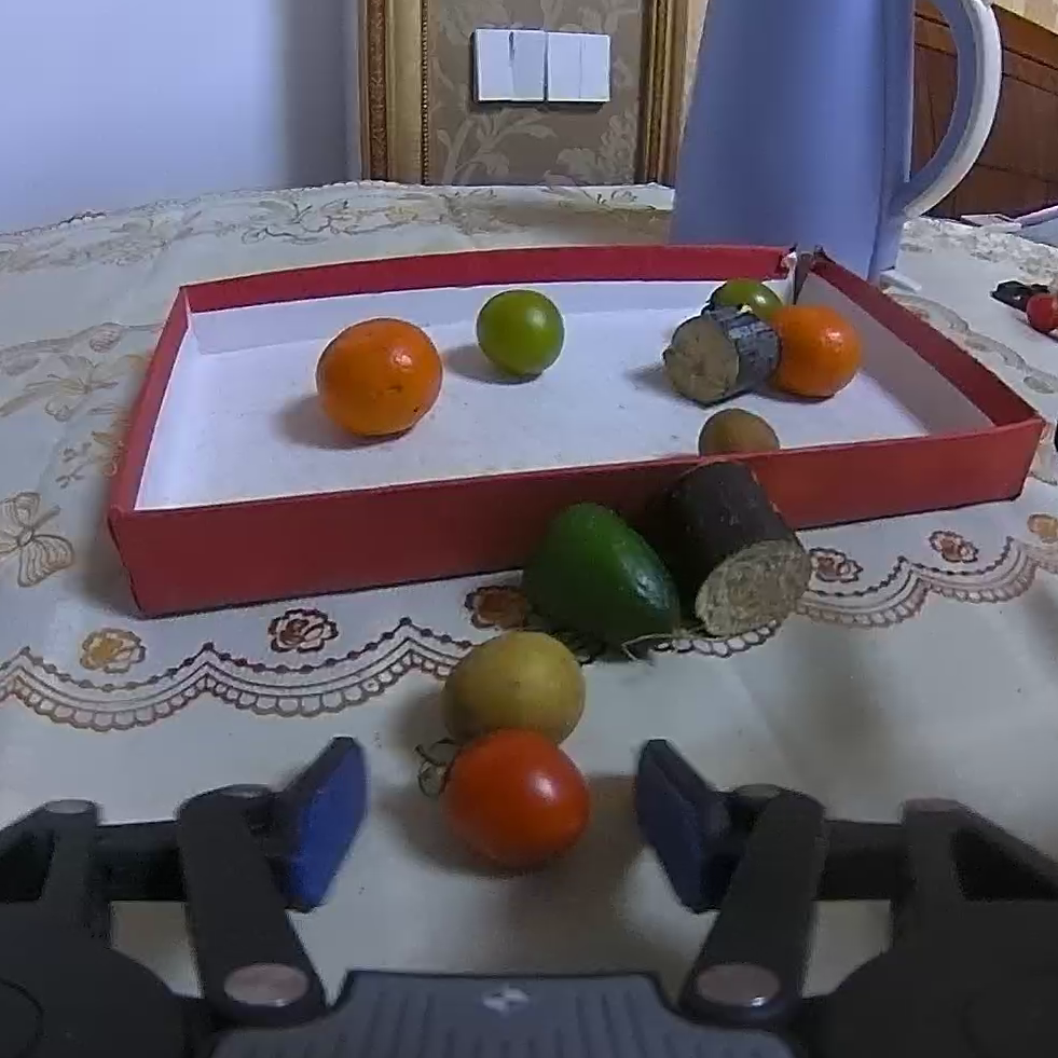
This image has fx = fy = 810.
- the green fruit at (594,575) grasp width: 3.8 centimetres
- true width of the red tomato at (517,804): 2.7 centimetres
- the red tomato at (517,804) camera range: 13.5 centimetres
